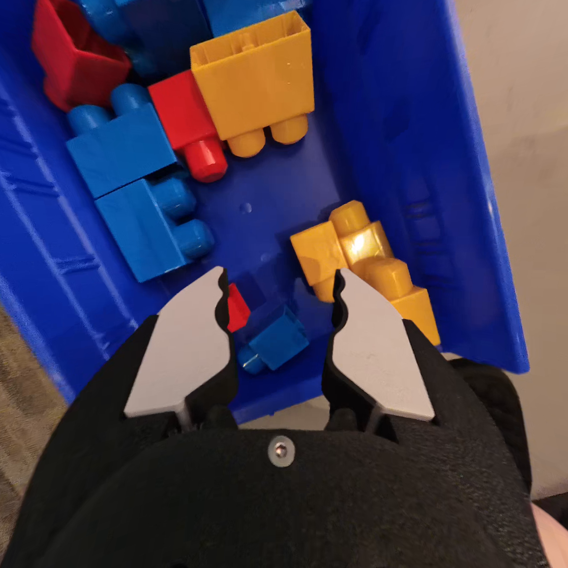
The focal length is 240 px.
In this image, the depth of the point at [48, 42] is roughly 133mm.
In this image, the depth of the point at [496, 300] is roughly 113mm.
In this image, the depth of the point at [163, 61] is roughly 154mm.
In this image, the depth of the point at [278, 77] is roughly 133mm.
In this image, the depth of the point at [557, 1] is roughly 168mm.
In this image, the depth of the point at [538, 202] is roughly 196mm.
